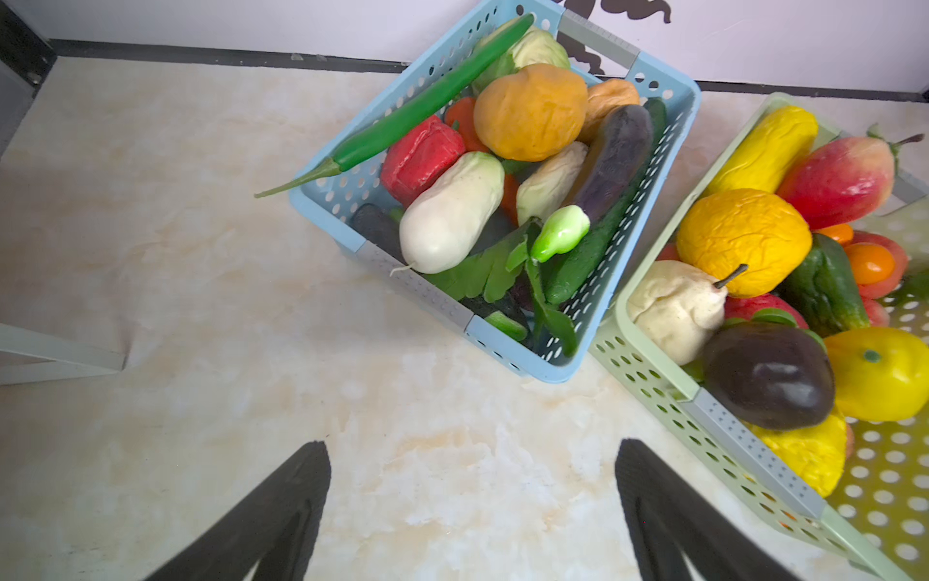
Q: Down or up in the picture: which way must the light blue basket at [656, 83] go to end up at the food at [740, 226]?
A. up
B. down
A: B
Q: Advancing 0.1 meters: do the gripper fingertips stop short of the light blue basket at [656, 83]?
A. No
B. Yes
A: B
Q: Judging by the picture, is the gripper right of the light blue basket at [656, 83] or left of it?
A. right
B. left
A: B
